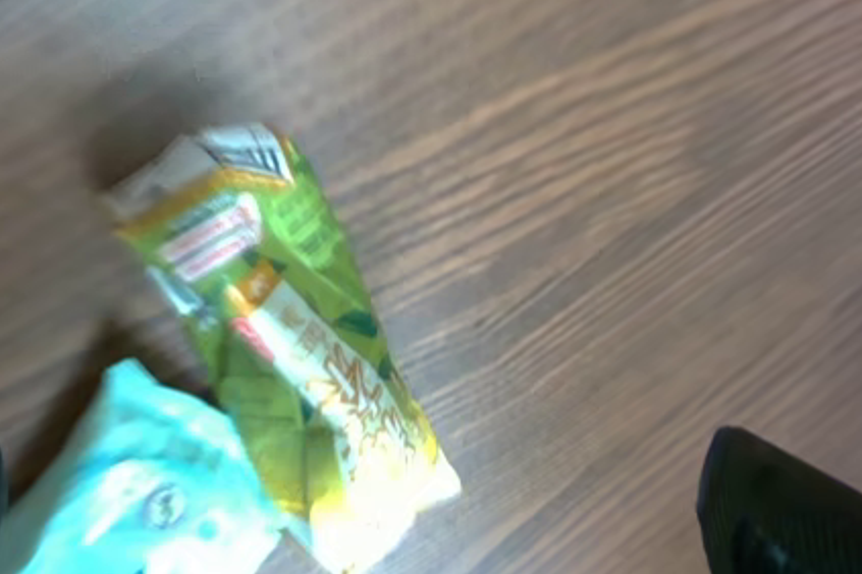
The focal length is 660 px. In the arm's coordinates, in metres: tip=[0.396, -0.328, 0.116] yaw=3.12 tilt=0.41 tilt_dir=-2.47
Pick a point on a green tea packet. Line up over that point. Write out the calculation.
Green tea packet: pixel (231, 228)
Spot straight below the gripper: (244, 311)
Error right in the picture ≈ -0.001 m
Error up in the picture ≈ 0.019 m
Picture right, in the arm's axes = (cos(yaw), sin(yaw)) = (cos(3.12), sin(3.12)) = (-1.000, 0.022)
Picture up, in the arm's axes = (-sin(yaw), cos(yaw)) = (-0.022, -1.000)
Move = error right × picture right + error up × picture up = -0.001 × (-1.000, 0.022) + 0.019 × (-0.022, -1.000) = (0.001, -0.019) m
Goal = tip + move = (0.396, -0.328) + (0.001, -0.019) = (0.397, -0.347) m
Distance to move = √(0.001² + (-0.019)²) = 0.019 m
Lined up before the move (within 0.02 m)? 0.019 < 0.02, so yes
